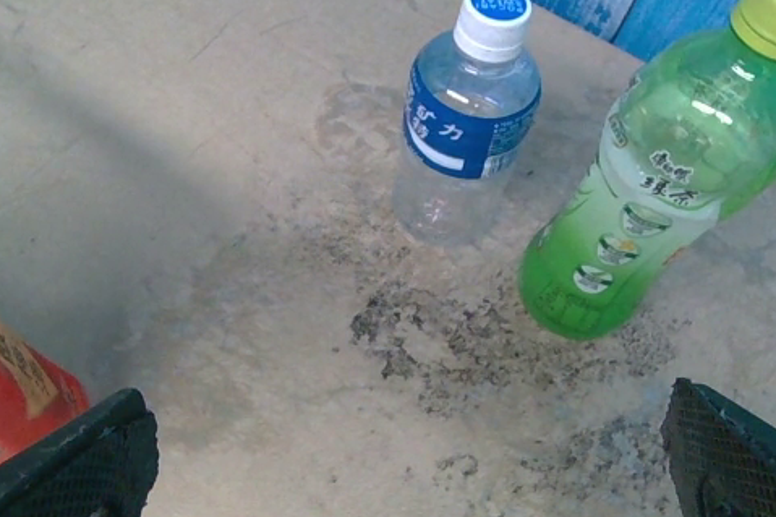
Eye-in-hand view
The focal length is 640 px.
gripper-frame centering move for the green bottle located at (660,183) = Right by 9.5 cm, down by 3.2 cm
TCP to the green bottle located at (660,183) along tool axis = 14.8 cm
